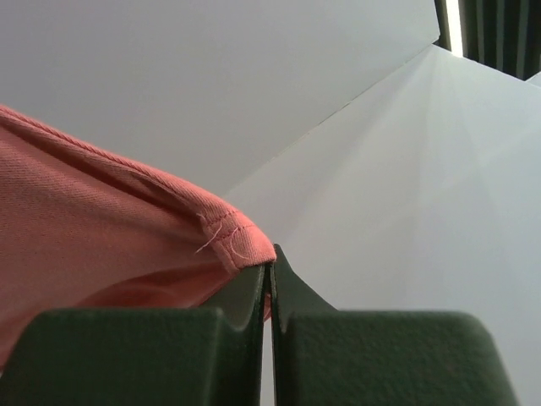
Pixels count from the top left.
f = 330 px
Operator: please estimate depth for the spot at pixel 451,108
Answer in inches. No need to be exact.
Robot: 19 in
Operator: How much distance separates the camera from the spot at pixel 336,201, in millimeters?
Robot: 492 mm
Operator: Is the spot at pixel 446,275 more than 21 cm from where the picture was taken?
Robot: yes
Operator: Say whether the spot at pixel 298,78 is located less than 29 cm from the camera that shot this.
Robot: no
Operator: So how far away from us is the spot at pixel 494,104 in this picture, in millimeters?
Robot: 462 mm
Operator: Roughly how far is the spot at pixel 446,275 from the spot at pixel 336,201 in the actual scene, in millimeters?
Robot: 180 mm
